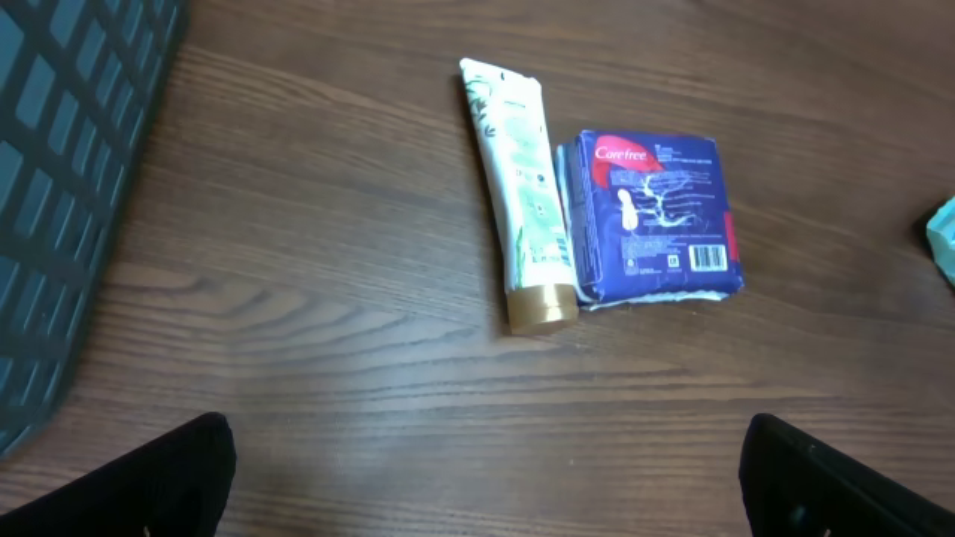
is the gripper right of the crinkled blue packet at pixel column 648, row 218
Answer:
No
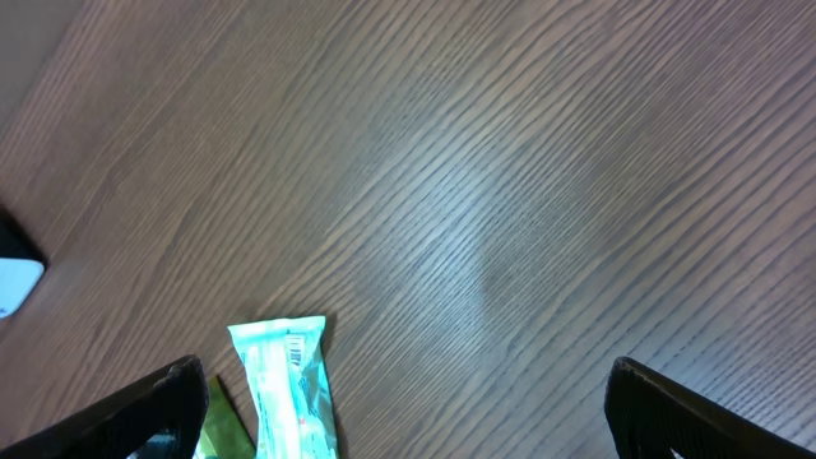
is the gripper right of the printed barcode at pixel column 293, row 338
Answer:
Yes
